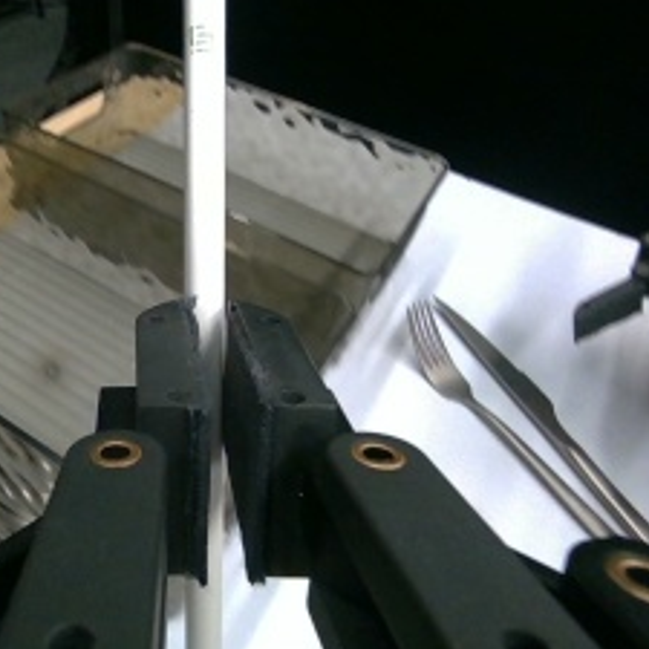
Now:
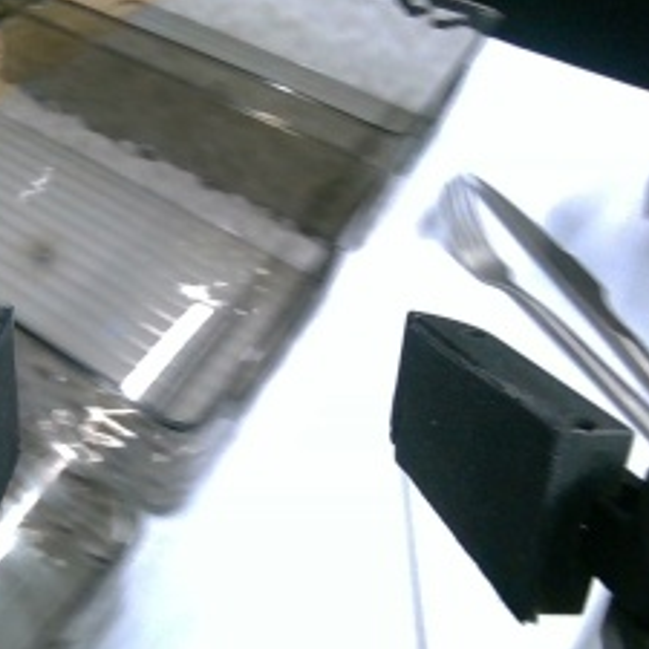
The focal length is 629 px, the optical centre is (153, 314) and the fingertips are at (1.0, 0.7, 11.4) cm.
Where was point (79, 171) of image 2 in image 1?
[85, 292]
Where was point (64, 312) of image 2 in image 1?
[74, 428]
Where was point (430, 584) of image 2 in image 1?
out of view
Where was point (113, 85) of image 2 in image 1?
[117, 216]
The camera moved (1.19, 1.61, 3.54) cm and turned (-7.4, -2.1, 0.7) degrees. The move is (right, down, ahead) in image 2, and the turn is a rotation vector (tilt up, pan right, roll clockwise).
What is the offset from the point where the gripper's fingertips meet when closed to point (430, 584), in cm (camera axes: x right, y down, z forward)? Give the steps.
Match in image 1: out of view, so can't triangulate
Estimated depth: about 23.7 cm
Right of the camera: about 10.6 cm
Down from the camera: about 10.3 cm
From the fingertips = (right, down, depth) - fingertips = (10.6, 10.3, 23.7) - (1.0, 0.7, 11.4) = (9.6, 9.6, 12.3) cm
Would the fingertips close on that exact spot? no
